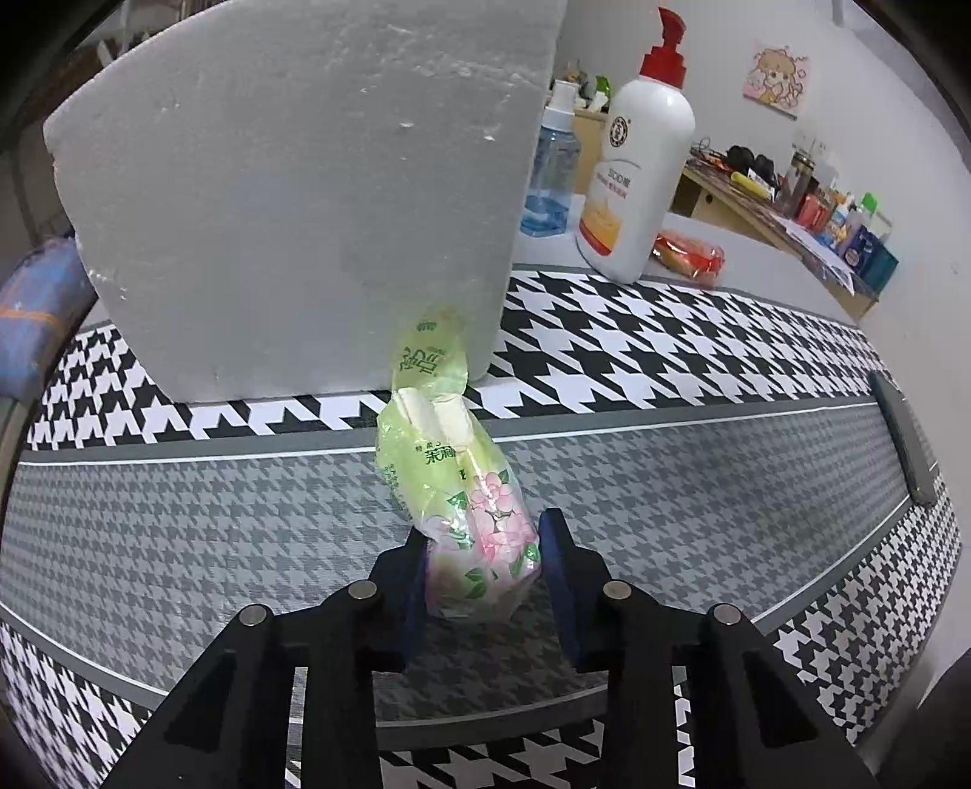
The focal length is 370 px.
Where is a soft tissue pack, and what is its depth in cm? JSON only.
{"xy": [479, 546], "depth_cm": 10.1}
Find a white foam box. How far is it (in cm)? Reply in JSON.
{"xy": [291, 201], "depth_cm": 8.1}
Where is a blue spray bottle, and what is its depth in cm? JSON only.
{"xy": [552, 176], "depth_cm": 22.6}
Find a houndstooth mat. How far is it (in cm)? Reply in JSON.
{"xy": [181, 528], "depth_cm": 11.0}
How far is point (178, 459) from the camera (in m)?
0.126
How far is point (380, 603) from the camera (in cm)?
7.5
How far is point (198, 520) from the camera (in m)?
0.114
